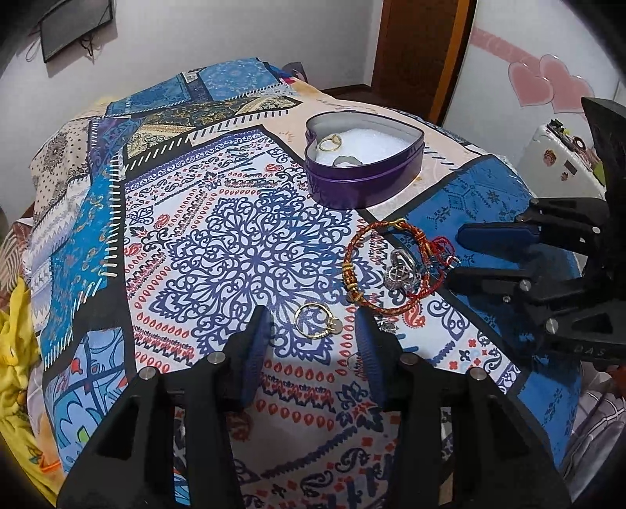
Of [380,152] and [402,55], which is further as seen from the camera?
[402,55]

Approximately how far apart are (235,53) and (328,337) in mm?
1577

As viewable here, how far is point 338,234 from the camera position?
0.15m

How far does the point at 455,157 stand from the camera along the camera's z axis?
193 millimetres

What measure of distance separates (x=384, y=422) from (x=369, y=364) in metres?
0.03

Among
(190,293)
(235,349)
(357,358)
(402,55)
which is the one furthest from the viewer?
(402,55)

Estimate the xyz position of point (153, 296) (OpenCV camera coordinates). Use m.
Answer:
(-0.097, 0.027, 0.121)

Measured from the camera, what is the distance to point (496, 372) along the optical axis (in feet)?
0.29

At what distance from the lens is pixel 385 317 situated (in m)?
0.12

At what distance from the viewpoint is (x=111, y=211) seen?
6.60 inches

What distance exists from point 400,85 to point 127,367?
2207 mm

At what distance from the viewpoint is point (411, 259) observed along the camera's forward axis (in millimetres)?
138

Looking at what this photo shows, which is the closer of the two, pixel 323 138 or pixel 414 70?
pixel 323 138

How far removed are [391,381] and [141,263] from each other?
6.40 inches

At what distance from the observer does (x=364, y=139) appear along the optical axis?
0.616 ft

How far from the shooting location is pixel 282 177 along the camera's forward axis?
19.6cm

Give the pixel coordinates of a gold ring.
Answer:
[315,325]

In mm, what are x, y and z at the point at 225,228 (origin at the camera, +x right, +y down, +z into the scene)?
(-62, -17, 163)
